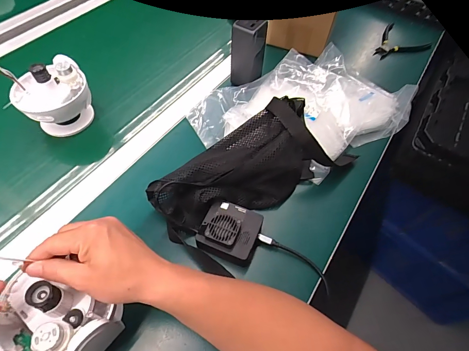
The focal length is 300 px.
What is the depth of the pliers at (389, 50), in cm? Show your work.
Edge pixels: (386, 26), (429, 48)
True size across the line of sight ~ 11.4 cm
Size in pixels = sqrt((429 - 386)**2 + (48 - 26)**2) = 48 px
Distance from the camera = focal length * true size / size in pixels = 300 * 11.4 / 48 = 71.2 cm
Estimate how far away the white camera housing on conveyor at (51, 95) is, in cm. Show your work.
Edge pixels: (9, 95), (91, 95)
True size across the line of sight ~ 14.6 cm
Size in pixels = 91 - 9 = 82 px
Distance from the camera = focal length * true size / size in pixels = 300 * 14.6 / 82 = 53.4 cm
